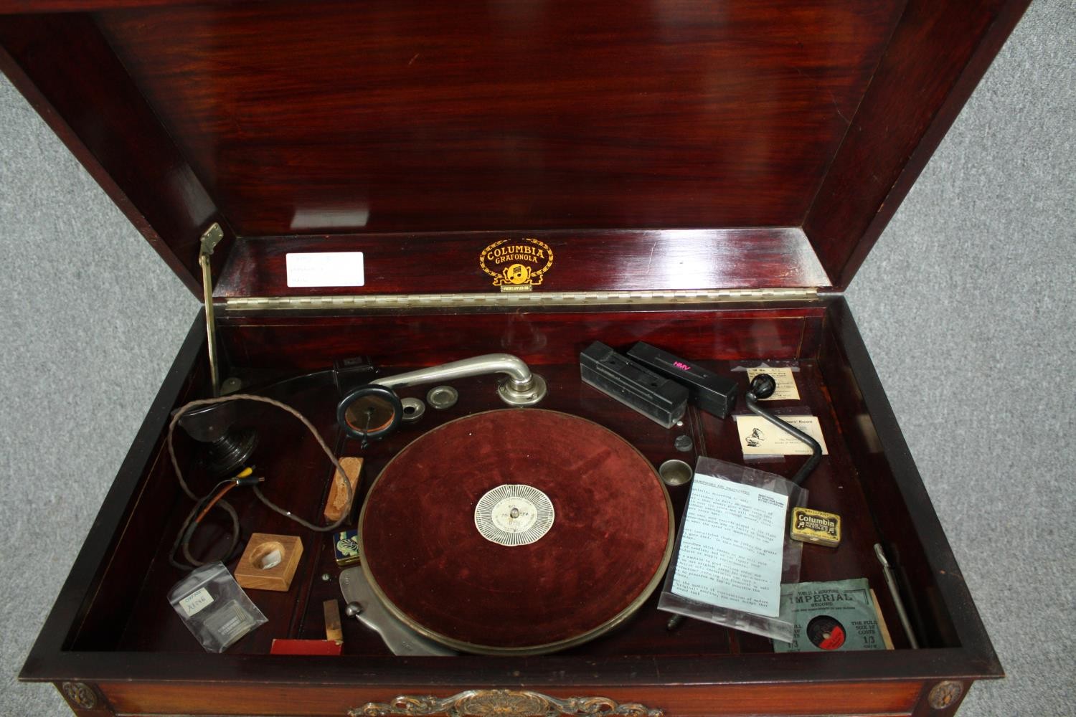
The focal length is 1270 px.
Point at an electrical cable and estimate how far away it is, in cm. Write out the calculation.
Position in the image: (236, 482)
Edge pixels: (169, 553), (320, 434)
Apparent size = √((320 - 169)² + (553 - 434)²) = 192 px
Actual size ≈ 18.8 cm
Depth = focal length × actual size / apparent size = 1270 × 18.8 / 192 = 124.4 cm
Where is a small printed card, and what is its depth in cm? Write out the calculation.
Position in the image: (777, 437)
Edge pixels: (739, 434), (824, 439)
Apparent size = √((824 - 739)² + (439 - 434)²) = 85 px
Actual size ≈ 8.8 cm
Depth = focal length × actual size / apparent size = 1270 × 8.8 / 85 = 131.5 cm
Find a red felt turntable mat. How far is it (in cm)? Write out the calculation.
Position in the image: (516, 576)
Edge pixels: (361, 542), (671, 523)
Apparent size = √((671 - 361)² + (542 - 523)²) = 311 px
Actual size ≈ 29.2 cm
Depth = focal length × actual size / apparent size = 1270 × 29.2 / 311 = 119.2 cm
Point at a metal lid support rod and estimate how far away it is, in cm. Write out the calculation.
Position in the image: (206, 295)
Edge pixels: (209, 228), (213, 396)
Apparent size = √((213 - 209)² + (396 - 228)²) = 168 px
Actual size ≈ 17.6 cm
Depth = focal length × actual size / apparent size = 1270 × 17.6 / 168 = 133.0 cm
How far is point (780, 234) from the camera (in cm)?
138.7
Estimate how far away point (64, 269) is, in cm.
153.8
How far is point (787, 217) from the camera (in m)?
1.378
